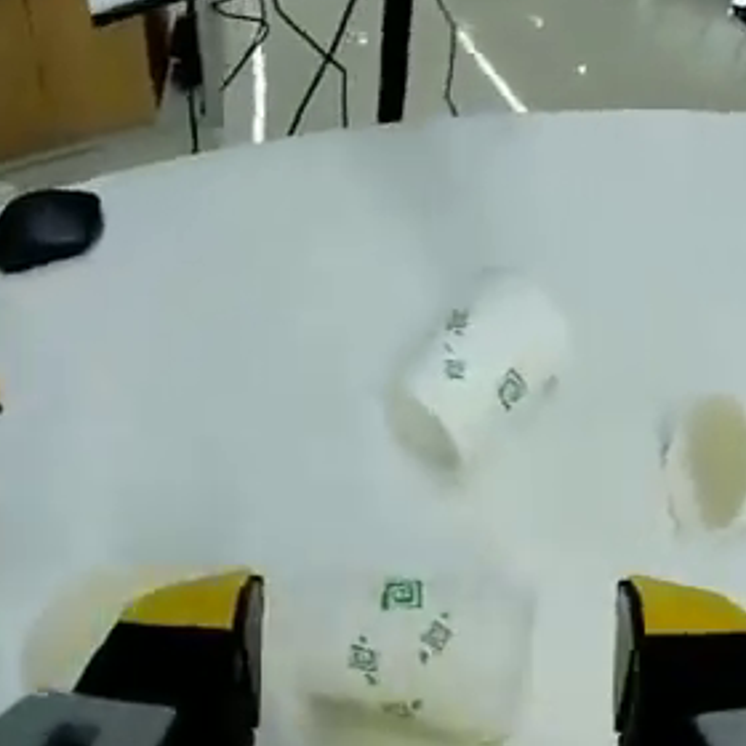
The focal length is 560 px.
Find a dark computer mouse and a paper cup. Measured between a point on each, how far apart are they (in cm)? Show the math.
Dark computer mouse: pixel (43, 227), depth ≈ 32.8 cm
Paper cup: pixel (494, 358), depth ≈ 25.1 cm
Gap in the image plane ≈ 31.8 cm
Depth gap = 32.8 − 25.1 = 7.7 cm
Distance = √(gap in the image plane² + depth gap²) = √(31.8² + 7.7²) = 32.7 cm
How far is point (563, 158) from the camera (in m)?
0.460
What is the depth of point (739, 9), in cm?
337.0
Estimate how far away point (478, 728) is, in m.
0.157
